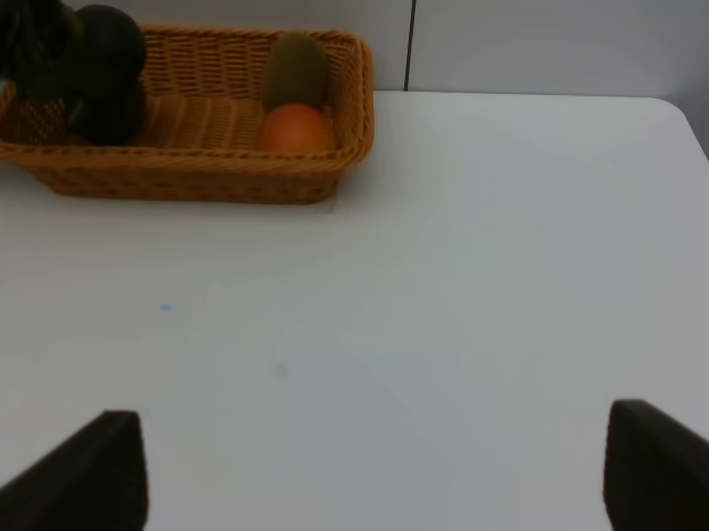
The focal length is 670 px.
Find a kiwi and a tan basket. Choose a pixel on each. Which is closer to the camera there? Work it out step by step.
Kiwi: at (296, 66), depth ≈ 60.0 cm
Tan basket: at (193, 154), depth ≈ 51.8 cm
Compare the depths: 51.8 < 60.0
Closer to the camera: tan basket
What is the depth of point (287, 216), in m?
0.56
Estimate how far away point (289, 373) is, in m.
0.45
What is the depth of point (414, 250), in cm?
53.7
